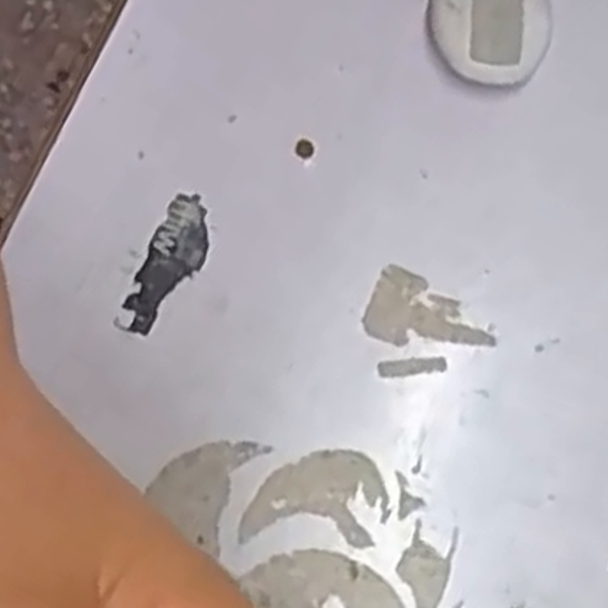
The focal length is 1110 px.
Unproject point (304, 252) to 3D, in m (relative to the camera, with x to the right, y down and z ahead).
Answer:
(0.000, -0.015, 0.331)

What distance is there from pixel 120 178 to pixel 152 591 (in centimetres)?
15.3

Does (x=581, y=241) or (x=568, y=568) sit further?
(x=581, y=241)

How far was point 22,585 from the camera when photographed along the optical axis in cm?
20.1

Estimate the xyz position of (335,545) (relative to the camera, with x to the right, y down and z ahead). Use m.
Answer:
(0.008, 0.065, 0.301)

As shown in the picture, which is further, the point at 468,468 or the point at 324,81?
the point at 324,81

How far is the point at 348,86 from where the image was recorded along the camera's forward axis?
350 millimetres

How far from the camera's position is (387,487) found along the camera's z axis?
0.306 metres

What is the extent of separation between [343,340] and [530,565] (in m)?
0.080

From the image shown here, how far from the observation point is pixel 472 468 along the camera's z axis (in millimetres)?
310

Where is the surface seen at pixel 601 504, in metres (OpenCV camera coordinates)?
(0.083, 0.056, 0.308)

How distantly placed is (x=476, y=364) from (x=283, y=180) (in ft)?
0.266

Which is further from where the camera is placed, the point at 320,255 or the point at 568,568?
the point at 320,255

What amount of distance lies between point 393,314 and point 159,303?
6.8cm

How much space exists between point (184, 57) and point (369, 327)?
108mm

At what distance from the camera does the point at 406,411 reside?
0.313 m

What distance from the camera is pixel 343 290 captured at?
0.327 metres

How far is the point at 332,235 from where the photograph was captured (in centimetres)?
33.4

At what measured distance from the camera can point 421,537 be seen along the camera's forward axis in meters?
0.302

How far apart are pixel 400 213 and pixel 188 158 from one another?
0.219 ft

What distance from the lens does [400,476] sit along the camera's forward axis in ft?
1.008
